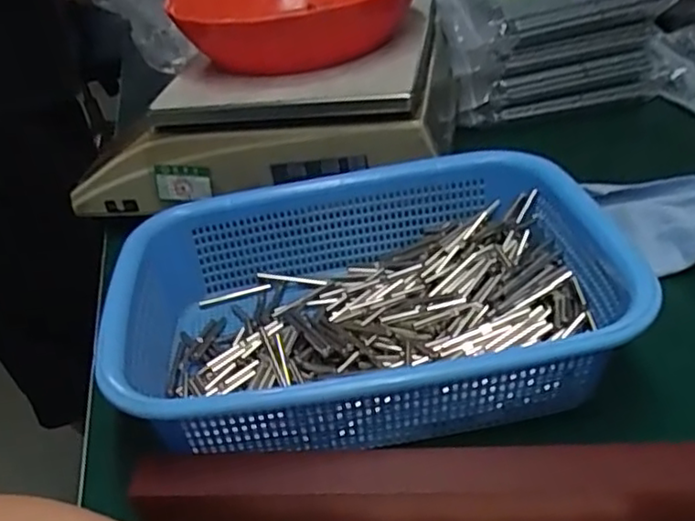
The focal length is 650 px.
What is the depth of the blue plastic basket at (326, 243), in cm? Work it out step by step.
Edge pixels: (94, 380), (658, 279)
Real size ≈ 34.7 cm
Size in pixels = √((658 − 94)² + (380 − 279)²) = 573 px
Depth = focal length × real size ÷ size in pixels = 650 × 34.7 ÷ 573 = 39.4 cm
